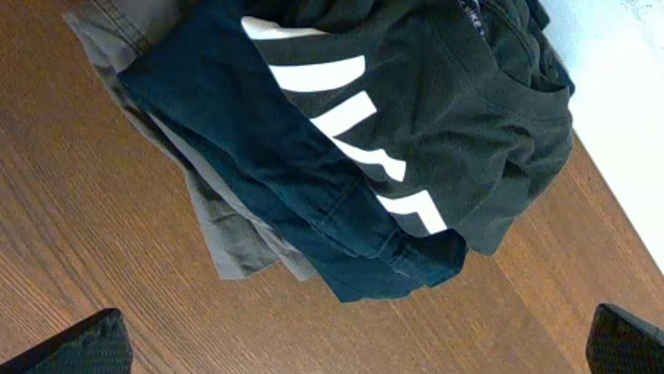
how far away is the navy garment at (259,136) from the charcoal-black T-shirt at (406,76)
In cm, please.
9.6 cm

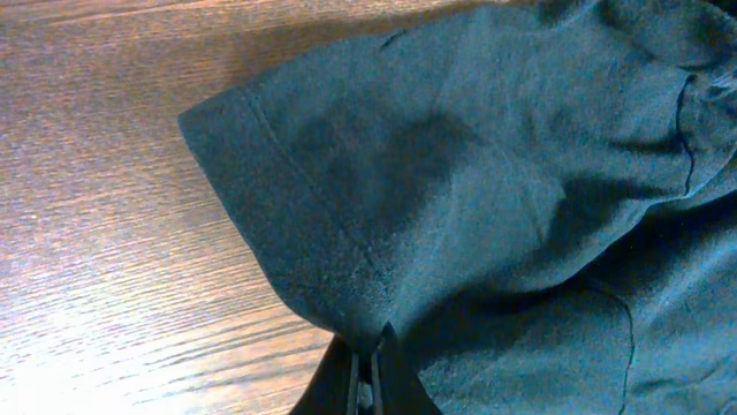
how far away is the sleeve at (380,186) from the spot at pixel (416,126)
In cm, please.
2.9 cm

